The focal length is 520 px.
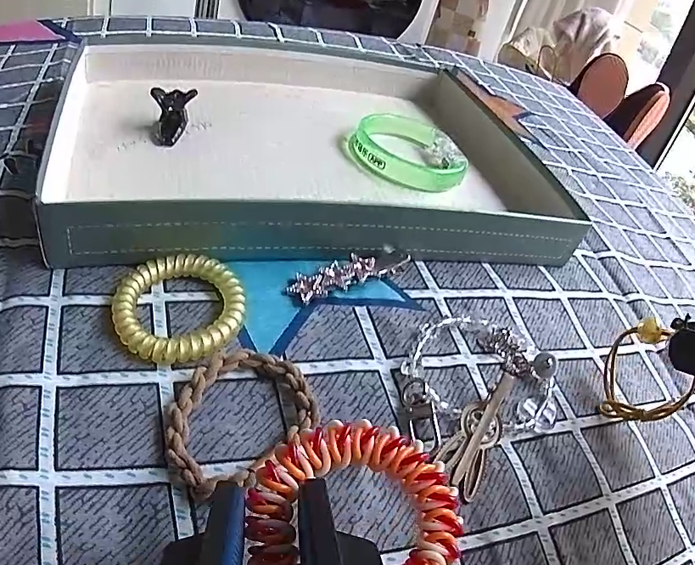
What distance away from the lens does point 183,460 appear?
0.151 m

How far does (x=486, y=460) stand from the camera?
19.0 centimetres

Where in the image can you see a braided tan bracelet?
(236, 414)

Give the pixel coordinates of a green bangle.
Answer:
[402, 150]

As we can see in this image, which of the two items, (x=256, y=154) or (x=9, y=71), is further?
(x=9, y=71)

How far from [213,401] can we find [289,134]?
20.0 centimetres

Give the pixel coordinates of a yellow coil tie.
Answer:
(178, 307)

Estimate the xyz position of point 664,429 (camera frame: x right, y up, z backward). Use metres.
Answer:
(0.172, -0.069, -0.235)

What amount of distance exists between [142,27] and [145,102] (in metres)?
0.183

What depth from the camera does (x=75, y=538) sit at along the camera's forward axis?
126 millimetres

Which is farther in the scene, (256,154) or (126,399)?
(256,154)

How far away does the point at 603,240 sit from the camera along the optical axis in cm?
34.9

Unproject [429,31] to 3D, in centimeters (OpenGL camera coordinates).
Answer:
(25.8, 73.7, -140.1)

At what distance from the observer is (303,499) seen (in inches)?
4.10

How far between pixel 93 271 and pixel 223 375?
7.7cm

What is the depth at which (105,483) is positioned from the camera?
143 millimetres

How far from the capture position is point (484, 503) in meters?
0.177

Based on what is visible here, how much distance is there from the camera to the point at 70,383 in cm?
16.5

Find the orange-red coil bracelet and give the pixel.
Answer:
[383,450]

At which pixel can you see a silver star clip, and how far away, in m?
[342, 272], 0.234 m

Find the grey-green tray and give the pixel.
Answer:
(308, 244)

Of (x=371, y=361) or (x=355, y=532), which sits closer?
(x=355, y=532)

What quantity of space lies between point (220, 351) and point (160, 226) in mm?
57
